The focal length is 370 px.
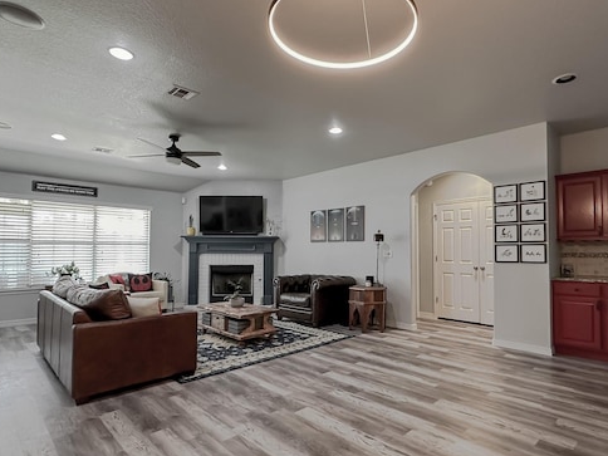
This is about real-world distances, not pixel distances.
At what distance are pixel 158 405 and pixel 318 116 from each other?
10.7 ft

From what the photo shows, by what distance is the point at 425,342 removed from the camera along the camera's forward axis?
5143 mm

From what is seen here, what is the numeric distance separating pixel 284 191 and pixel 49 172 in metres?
4.45

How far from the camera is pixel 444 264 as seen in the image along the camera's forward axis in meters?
6.93

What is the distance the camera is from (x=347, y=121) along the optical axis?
4432 mm

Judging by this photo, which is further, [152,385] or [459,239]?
[459,239]

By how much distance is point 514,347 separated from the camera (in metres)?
4.76

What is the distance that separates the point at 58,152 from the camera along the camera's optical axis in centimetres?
594

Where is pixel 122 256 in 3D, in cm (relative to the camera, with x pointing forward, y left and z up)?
(787, 382, -60)

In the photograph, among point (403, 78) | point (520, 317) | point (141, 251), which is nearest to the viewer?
point (403, 78)

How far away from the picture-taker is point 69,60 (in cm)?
299

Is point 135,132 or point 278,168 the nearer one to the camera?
point 135,132

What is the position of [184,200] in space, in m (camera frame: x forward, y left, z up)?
(8.71, 2.81, 0.66)

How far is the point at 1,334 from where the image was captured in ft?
18.5

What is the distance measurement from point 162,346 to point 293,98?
8.96 ft

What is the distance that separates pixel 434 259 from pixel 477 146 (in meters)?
2.60

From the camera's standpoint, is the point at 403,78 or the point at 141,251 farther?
the point at 141,251

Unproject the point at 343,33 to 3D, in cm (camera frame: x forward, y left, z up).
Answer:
(258, -28, 138)

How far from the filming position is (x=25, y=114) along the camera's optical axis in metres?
4.24

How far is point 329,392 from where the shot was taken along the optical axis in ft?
11.1

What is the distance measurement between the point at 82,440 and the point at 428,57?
3.75 metres

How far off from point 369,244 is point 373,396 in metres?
3.45

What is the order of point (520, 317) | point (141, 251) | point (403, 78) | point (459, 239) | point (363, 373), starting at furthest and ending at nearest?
point (141, 251) → point (459, 239) → point (520, 317) → point (363, 373) → point (403, 78)
